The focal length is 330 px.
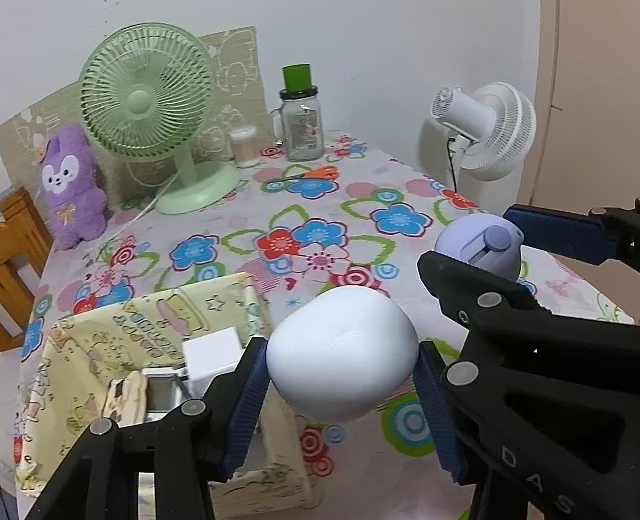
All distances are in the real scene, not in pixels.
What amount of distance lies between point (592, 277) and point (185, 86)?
153.6 centimetres

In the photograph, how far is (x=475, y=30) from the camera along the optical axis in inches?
29.09

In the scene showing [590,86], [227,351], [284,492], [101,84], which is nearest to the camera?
[284,492]

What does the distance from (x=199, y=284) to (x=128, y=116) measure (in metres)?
0.309

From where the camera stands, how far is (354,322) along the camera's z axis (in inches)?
4.30

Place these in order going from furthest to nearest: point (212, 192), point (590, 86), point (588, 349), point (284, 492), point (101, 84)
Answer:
point (590, 86) > point (212, 192) > point (101, 84) > point (284, 492) > point (588, 349)

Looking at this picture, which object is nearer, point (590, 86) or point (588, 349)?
point (588, 349)

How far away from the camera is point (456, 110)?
0.691 metres

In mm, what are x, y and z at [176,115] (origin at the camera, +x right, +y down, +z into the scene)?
(-205, -203, 399)

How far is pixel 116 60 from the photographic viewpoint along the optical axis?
12.59 inches

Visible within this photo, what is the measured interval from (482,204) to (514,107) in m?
0.645

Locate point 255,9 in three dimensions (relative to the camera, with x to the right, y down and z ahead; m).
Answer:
(-0.141, -0.511, 0.517)

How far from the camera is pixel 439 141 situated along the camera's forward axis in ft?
3.095

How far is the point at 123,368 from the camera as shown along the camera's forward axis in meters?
0.261

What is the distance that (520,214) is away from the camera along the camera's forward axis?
125mm

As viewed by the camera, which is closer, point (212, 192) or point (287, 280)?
point (287, 280)

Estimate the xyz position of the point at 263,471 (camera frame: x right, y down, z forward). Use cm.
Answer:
(-2.8, 10.0, 13.1)

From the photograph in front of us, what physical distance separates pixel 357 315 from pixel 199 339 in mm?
174

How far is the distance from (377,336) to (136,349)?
24.0cm

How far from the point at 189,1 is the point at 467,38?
777mm

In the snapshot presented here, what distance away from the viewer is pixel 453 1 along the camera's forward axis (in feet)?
2.152

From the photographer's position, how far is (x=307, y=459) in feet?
0.720

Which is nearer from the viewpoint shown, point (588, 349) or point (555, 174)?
point (588, 349)
